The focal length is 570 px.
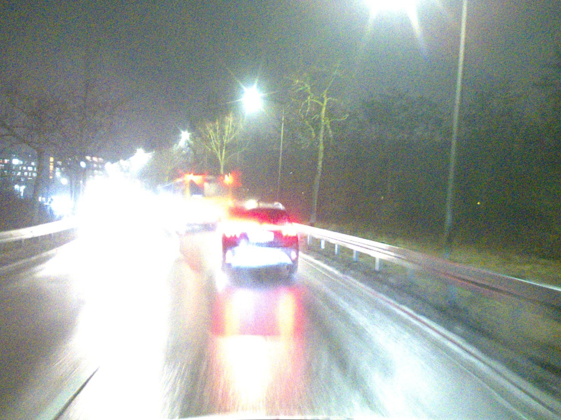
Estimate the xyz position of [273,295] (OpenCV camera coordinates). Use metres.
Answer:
(-0.14, 1.62, 11.26)

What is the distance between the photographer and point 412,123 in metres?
46.2

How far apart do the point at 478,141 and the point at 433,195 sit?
14.0ft

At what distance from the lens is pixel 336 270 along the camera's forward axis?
13.2m

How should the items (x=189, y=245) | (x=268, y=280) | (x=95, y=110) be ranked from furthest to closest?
1. (x=95, y=110)
2. (x=189, y=245)
3. (x=268, y=280)

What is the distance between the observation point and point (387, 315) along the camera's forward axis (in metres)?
8.19

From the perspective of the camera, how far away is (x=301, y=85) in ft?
71.1

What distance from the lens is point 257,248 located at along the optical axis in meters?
11.4

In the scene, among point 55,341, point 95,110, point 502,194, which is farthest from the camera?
point 502,194

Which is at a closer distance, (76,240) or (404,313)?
(404,313)

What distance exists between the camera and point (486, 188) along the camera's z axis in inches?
1423

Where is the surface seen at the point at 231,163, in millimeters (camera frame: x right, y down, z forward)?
(-4073, -3686, 46637)

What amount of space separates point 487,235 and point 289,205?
1838cm

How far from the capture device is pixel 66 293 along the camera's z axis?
10108 millimetres

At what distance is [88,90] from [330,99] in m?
15.5

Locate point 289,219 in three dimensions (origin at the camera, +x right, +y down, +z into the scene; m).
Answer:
(0.18, 0.19, 11.50)

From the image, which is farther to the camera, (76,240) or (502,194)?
(502,194)

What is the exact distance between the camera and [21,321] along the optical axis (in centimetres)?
752

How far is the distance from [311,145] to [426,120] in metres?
24.5

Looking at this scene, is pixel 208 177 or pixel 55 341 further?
pixel 208 177

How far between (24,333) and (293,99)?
56.8 feet

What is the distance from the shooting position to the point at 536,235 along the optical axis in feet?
68.6

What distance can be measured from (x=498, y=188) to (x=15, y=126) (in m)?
28.2
